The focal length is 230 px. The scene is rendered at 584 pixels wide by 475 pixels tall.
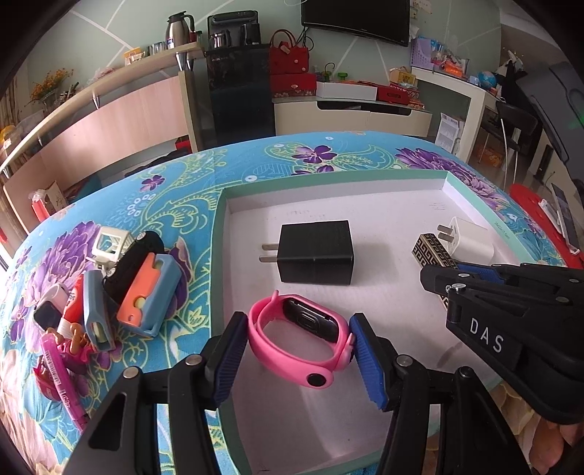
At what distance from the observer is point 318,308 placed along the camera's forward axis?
125 millimetres

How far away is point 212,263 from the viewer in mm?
144

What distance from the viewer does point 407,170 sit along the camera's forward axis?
233 mm

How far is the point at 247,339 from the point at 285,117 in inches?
51.22

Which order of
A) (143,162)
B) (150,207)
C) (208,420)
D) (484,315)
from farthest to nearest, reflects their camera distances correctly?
(143,162) → (150,207) → (208,420) → (484,315)

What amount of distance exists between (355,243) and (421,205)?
0.379 feet

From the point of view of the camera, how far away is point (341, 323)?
11.5 cm

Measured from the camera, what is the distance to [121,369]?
4.48 inches

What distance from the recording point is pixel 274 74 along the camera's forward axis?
3.349ft

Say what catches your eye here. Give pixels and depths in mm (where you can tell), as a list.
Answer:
- tray (329, 178): 222 mm
- pink band (299, 342)

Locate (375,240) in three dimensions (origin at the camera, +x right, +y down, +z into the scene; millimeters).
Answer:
(71, -15, 192)

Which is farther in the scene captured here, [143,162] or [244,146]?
[143,162]

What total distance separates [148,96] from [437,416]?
5.052 feet

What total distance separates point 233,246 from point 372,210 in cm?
14.4

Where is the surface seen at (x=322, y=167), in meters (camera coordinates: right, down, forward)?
(0.035, -0.121, 0.285)

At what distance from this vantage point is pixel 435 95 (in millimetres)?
1424

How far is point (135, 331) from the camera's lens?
0.128 metres

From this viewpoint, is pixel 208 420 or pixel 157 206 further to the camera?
pixel 157 206
